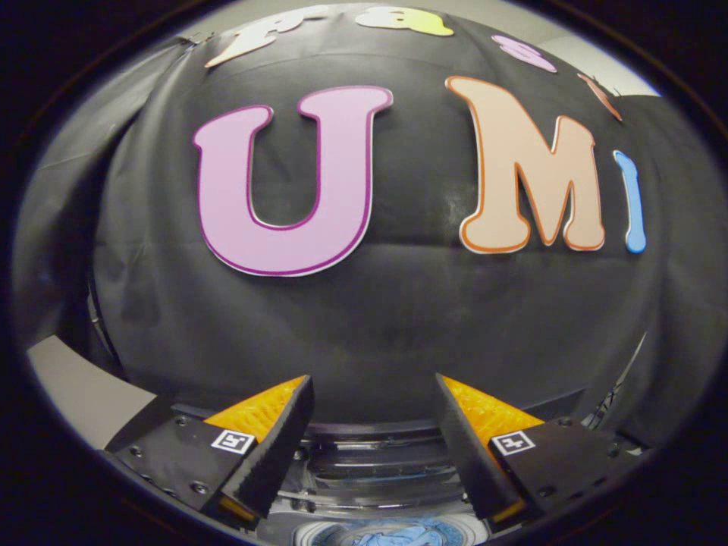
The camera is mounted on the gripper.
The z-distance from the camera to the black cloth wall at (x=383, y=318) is 30.0 cm.
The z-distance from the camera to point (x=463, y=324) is 30.1 cm.
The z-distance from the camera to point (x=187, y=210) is 28.2 cm.
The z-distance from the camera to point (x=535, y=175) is 25.7 cm.
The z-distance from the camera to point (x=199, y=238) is 28.9 cm.
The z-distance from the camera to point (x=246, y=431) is 7.3 cm.
